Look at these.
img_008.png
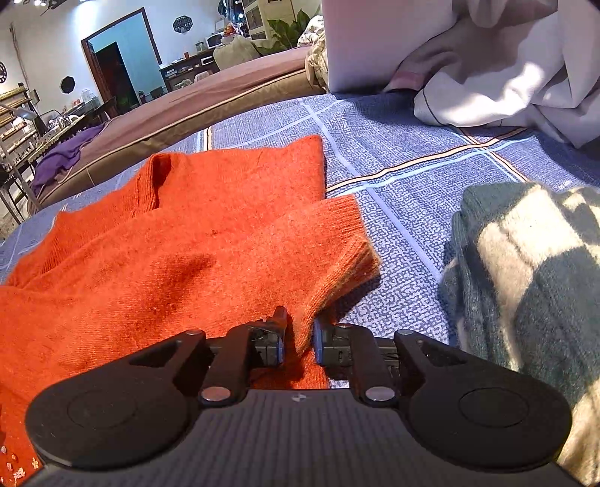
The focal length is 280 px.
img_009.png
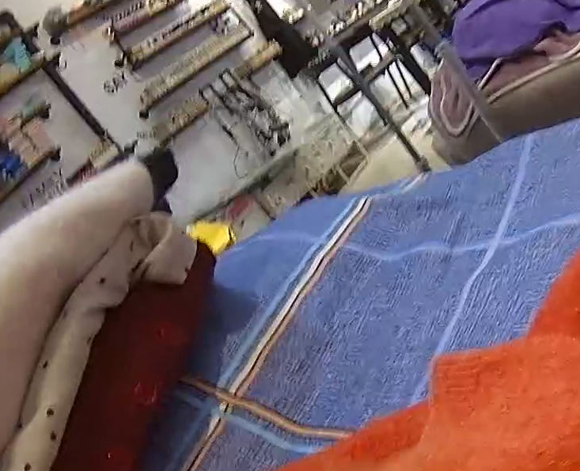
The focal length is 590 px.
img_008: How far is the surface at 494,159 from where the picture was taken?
Looks like 228 mm.
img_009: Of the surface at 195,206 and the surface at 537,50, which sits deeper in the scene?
The surface at 195,206 is deeper.
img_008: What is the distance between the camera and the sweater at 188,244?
209 mm.
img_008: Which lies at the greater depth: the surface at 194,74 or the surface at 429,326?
The surface at 194,74 is further away.
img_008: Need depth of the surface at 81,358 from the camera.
Depth: 147 mm.
